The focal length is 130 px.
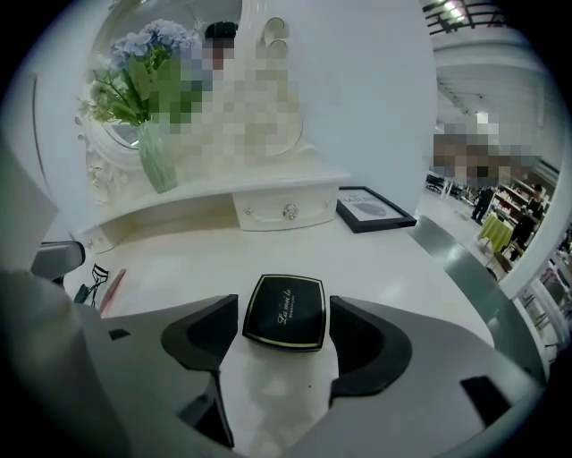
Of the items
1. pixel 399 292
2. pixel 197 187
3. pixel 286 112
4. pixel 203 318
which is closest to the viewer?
pixel 203 318

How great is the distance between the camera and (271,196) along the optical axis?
194 millimetres

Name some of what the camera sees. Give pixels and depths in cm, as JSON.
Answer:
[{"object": "white dressing table", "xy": [393, 269], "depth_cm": 14.5}, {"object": "small drawer", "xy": [277, 212], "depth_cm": 20.9}, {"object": "black compact", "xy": [286, 312], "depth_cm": 9.7}]

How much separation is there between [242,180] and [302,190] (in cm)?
8.9

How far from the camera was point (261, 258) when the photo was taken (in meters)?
0.180

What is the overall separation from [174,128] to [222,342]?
0.355 m

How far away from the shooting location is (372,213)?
238 mm

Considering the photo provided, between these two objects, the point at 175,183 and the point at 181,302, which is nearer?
the point at 181,302

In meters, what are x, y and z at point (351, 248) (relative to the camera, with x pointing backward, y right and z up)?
(-0.184, 0.097, -0.026)

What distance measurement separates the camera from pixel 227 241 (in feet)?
0.701

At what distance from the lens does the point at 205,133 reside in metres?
0.215

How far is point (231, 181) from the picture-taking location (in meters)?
0.191

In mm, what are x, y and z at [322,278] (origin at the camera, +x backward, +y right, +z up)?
(-148, 43, -56)

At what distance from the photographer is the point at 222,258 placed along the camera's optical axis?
0.184m

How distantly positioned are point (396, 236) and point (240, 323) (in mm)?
265

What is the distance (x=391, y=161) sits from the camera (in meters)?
0.335

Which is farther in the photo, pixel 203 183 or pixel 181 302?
pixel 203 183

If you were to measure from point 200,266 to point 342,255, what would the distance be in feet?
0.658
